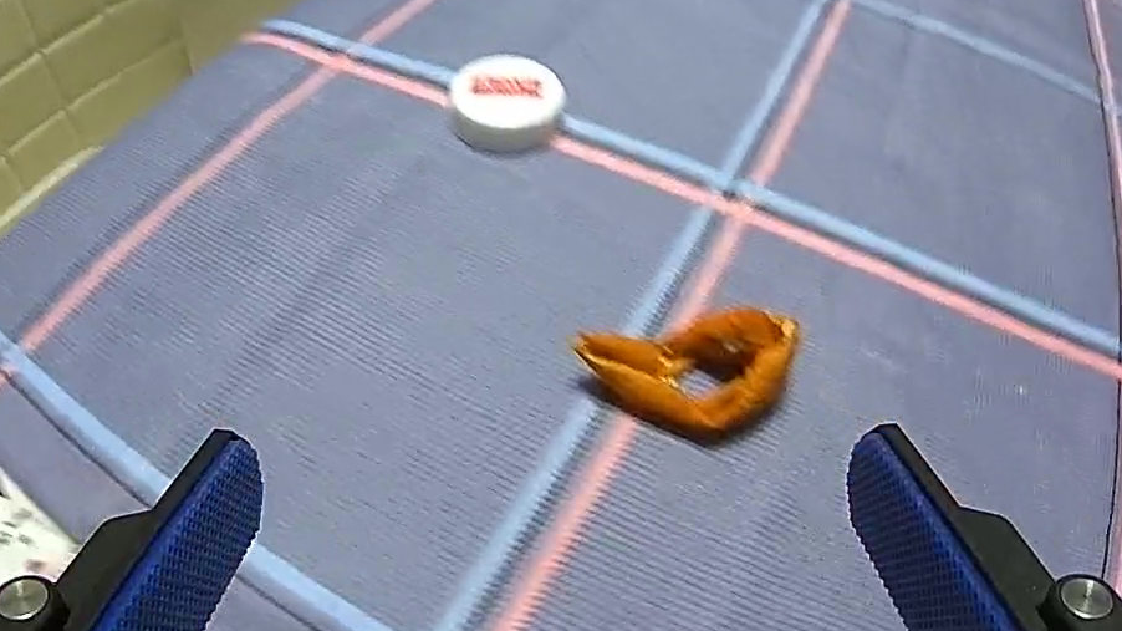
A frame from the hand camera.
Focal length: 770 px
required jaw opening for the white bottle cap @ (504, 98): 3.8 cm.
